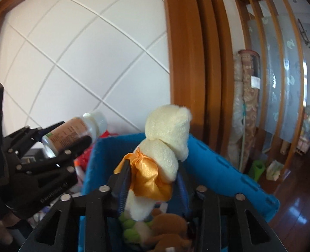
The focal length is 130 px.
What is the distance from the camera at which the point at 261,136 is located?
0.962 metres

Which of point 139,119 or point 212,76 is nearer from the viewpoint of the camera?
point 212,76

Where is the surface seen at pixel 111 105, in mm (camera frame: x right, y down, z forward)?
(-263, -128, 767)

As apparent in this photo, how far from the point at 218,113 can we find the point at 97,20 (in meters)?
0.978

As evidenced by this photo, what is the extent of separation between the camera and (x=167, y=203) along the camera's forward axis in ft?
1.723

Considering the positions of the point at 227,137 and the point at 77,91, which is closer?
the point at 77,91

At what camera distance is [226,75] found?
711mm

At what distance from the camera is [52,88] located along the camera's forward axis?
62.4 centimetres

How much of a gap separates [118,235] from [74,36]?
3.315 feet

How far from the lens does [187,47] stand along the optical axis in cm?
65.4

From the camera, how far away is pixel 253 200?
0.725 ft

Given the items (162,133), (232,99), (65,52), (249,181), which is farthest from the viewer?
(232,99)

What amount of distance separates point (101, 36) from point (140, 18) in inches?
10.65

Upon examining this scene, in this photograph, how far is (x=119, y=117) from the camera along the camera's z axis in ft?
2.639

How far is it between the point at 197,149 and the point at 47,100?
2.963 feet

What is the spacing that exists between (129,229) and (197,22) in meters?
1.025

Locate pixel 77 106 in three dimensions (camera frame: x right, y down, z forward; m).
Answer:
(-0.473, -0.120, 0.711)

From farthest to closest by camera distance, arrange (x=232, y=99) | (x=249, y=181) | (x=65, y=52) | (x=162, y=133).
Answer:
(x=232, y=99) > (x=65, y=52) > (x=249, y=181) > (x=162, y=133)

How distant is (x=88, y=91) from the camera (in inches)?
27.81

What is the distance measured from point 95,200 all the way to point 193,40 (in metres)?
0.800

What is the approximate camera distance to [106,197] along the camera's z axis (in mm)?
71

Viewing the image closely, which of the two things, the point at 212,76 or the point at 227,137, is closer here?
the point at 212,76

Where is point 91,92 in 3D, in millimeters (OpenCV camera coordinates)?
(-381, -199, 712)
